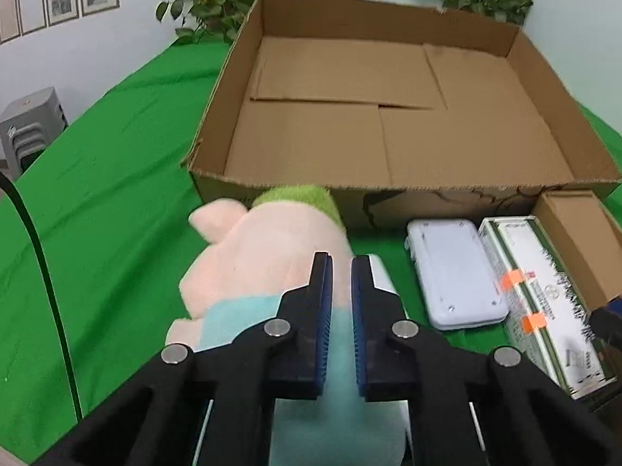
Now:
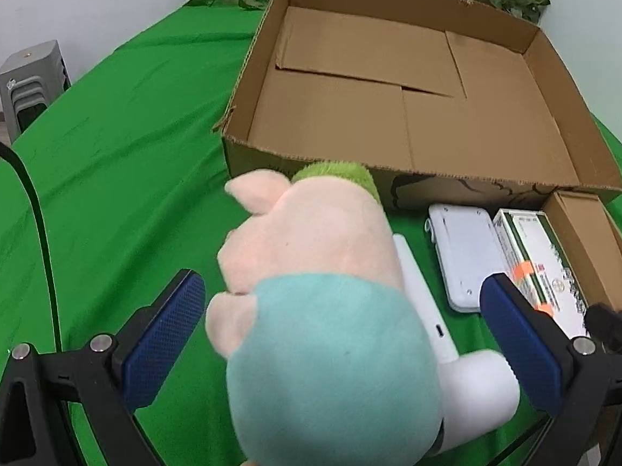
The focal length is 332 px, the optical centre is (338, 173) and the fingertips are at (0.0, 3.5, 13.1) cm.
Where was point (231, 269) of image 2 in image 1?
[189, 295]
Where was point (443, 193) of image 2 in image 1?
[420, 207]
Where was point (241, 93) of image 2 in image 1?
[208, 127]
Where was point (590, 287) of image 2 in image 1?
[588, 290]
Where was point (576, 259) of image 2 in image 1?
[571, 261]
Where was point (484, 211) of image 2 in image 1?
[468, 222]
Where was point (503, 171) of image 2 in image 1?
[484, 178]
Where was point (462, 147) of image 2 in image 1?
[443, 160]
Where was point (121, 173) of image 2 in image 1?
[108, 210]
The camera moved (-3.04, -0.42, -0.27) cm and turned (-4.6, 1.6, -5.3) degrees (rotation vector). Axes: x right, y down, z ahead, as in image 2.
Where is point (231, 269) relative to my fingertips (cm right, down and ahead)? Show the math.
In image 1: (189, 295)
Lens distortion: too large to triangulate
Depth ≈ 14.2 cm
Right of the camera ≈ -4.9 cm
Down from the camera ≈ 4.4 cm
From the fingertips = (right, down, depth) − fingertips = (-4.9, 4.4, 14.2) − (0.0, 3.5, 13.1) = (-4.9, 0.9, 1.1) cm
Between the fingers? maybe
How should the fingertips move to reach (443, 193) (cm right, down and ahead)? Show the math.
In image 1: (420, 207)
Lens distortion: too large to triangulate
Depth ≈ 26.1 cm
Right of the camera ≈ 8.6 cm
Down from the camera ≈ 1.6 cm
From the fingertips = (right, down, depth) − fingertips = (8.6, 1.6, 26.1) − (0.0, 3.5, 13.1) = (8.6, -1.9, 13.0) cm
Between the fingers? no
